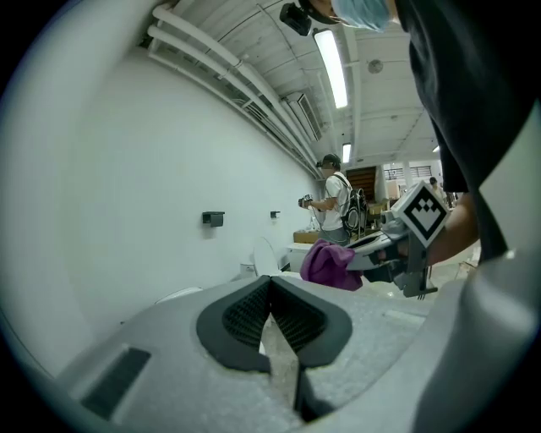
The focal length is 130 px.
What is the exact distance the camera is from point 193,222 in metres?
0.989

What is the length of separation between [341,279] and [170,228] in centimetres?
109.5

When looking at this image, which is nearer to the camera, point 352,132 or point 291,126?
point 291,126

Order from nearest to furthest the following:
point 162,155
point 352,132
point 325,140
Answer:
point 162,155, point 352,132, point 325,140

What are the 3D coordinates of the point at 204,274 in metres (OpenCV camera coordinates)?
(-0.616, 0.544, 1.017)

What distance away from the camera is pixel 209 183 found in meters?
1.151

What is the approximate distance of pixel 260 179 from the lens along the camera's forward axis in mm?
1913

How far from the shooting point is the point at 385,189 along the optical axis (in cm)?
390.5

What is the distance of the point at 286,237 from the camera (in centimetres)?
248.1

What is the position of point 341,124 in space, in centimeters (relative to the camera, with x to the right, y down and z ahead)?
(156.9, -204.7, 232.0)

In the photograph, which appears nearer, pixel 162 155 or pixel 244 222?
pixel 162 155

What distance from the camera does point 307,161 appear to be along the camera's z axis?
3.659 m

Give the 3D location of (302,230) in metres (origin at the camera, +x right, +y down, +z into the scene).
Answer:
(0.733, 0.378, 3.009)

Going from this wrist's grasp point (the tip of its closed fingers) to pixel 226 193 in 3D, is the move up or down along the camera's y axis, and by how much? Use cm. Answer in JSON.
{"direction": "up", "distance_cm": 29.0}

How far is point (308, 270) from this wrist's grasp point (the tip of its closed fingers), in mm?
104

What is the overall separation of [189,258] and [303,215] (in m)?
3.110

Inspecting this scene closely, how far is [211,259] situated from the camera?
1.107 m

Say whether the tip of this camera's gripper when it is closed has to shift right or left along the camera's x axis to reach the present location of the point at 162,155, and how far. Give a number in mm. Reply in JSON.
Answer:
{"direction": "left", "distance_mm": 866}

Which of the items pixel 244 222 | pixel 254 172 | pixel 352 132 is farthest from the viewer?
pixel 352 132

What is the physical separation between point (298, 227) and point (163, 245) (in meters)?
2.782

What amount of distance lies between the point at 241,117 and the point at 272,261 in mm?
2042

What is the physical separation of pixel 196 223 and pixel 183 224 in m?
0.123

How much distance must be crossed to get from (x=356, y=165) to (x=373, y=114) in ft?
8.995

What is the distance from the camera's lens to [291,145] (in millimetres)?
2764

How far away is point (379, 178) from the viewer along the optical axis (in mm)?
4285

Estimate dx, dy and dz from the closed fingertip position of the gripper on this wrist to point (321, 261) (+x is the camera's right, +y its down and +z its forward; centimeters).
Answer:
(6.9, 2.0, 7.4)

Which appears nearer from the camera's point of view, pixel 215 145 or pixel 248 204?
pixel 215 145
